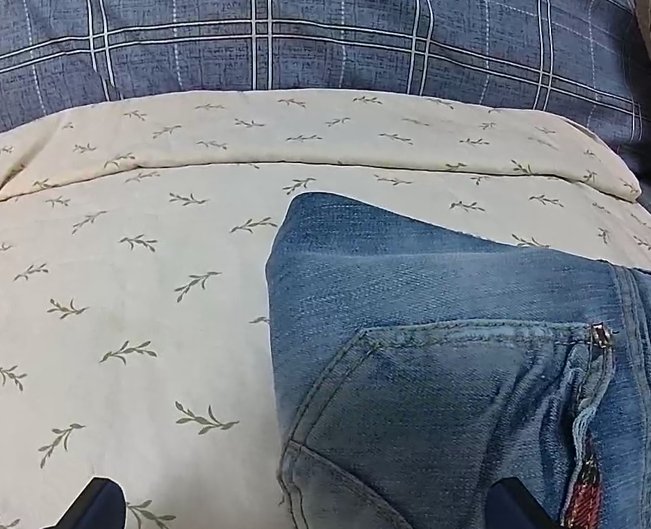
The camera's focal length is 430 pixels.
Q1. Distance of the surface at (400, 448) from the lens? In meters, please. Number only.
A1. 0.116

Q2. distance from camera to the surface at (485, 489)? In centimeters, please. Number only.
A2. 10.2

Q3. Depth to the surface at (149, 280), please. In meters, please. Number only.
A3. 0.217

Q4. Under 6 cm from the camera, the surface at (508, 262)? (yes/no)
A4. no

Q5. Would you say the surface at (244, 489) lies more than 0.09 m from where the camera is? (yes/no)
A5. yes

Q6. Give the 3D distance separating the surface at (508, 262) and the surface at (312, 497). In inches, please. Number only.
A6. 4.4

